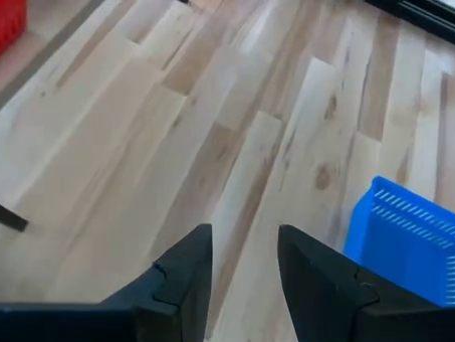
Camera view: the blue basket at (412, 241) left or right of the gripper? Right
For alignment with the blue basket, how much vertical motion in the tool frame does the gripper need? Down: 5.8 inches
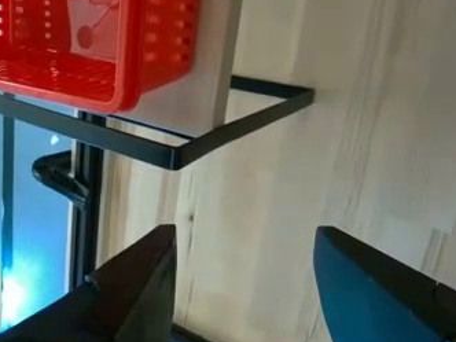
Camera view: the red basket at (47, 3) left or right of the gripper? Left
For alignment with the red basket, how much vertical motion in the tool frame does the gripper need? Up: 2.3 inches
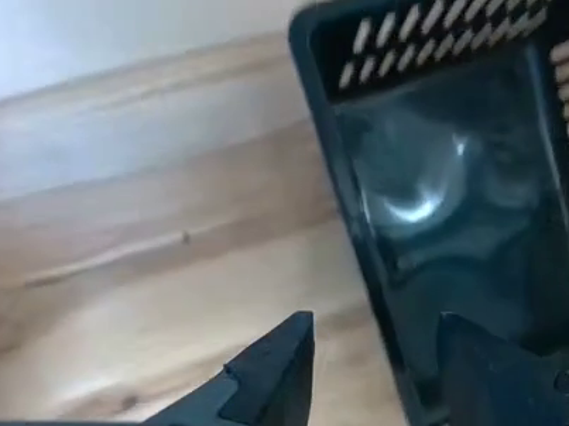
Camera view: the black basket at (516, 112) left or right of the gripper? Right
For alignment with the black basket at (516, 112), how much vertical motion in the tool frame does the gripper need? Up: 1.9 inches
